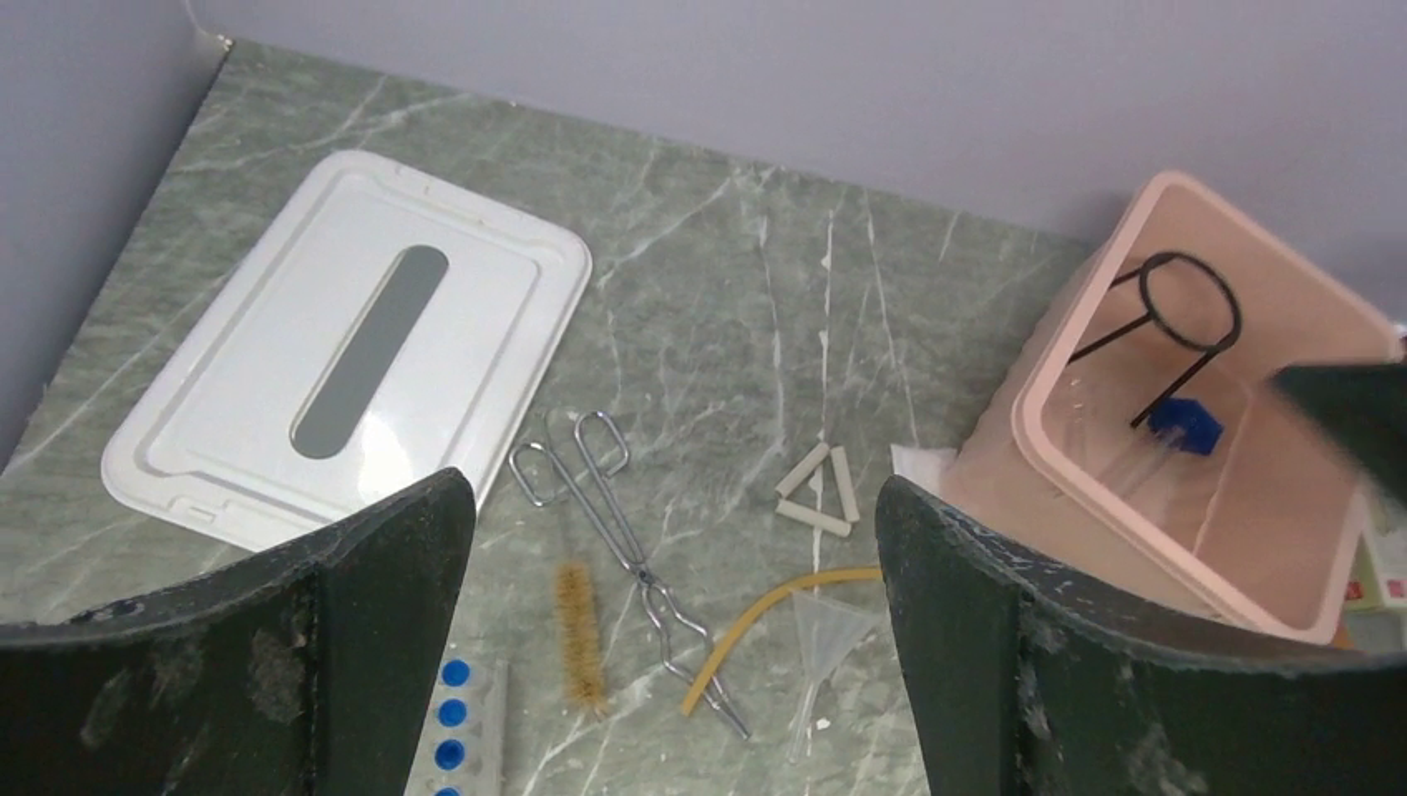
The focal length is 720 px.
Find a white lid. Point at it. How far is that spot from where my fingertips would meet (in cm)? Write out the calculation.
Where the fingertips would meet: pixel (672, 486), depth ≈ 14.9 cm
White lid: pixel (349, 380), depth ≈ 46.7 cm
Ahead = object depth - fingertip depth = 46.7 - 14.9 = 31.8 cm
Right of the fingertips ≈ -22.5 cm
Down from the fingertips ≈ -3.2 cm
Total distance = √(ahead² + right² + down²) = √(31.8² + (-22.5)² + (-3.2)²) = 39.1 cm
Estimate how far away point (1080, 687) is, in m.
0.07
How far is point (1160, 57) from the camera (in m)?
0.51
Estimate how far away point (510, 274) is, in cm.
52.3
